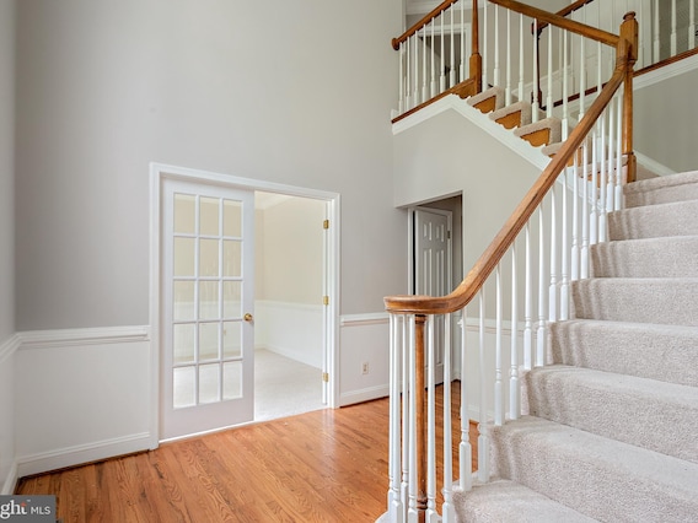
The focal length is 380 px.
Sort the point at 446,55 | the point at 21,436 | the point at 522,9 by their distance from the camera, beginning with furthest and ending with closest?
the point at 446,55 → the point at 522,9 → the point at 21,436

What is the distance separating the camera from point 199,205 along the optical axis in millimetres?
3100

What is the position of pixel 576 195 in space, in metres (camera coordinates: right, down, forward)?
(1.20, -0.34, 1.93)

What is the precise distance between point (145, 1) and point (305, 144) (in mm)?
1551

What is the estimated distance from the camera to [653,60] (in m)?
3.08

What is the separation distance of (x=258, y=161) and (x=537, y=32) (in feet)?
8.50

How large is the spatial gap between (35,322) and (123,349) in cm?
53

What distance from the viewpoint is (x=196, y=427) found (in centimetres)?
302

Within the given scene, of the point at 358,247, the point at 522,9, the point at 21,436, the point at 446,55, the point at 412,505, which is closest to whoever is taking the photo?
the point at 412,505

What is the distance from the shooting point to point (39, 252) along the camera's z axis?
2509mm

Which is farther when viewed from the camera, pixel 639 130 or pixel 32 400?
pixel 639 130

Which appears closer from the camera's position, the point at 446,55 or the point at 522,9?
the point at 522,9

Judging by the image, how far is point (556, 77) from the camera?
13.1ft

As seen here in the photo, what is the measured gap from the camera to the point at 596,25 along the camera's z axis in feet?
11.6

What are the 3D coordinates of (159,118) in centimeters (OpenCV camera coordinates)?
(-142, -108, 290)

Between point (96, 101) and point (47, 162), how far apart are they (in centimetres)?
54

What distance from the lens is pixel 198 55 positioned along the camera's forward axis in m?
3.07

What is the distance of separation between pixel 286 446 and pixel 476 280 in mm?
2107

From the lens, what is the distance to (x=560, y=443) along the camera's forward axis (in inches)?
52.1

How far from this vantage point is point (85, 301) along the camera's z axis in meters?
2.65

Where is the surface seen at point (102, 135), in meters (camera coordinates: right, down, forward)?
(-1.71, -0.88, 2.71)

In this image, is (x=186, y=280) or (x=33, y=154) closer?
(x=33, y=154)

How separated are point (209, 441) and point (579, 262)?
284cm
